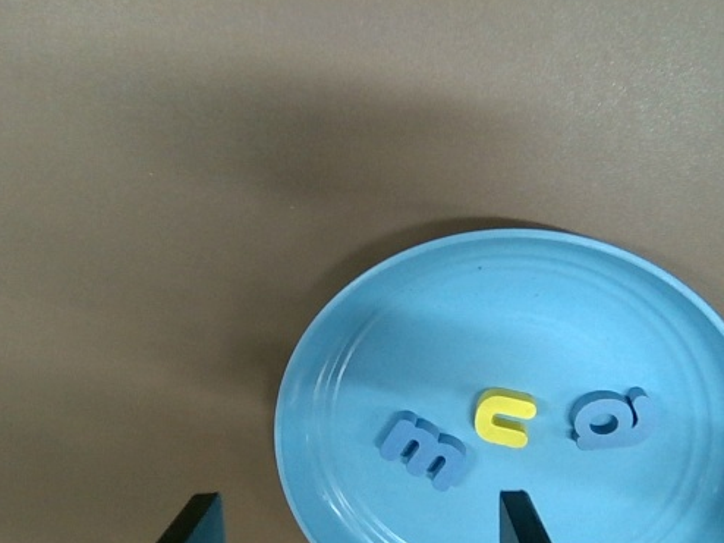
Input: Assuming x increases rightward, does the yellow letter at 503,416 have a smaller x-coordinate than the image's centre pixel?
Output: no
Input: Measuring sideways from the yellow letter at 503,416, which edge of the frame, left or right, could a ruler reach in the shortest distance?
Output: right
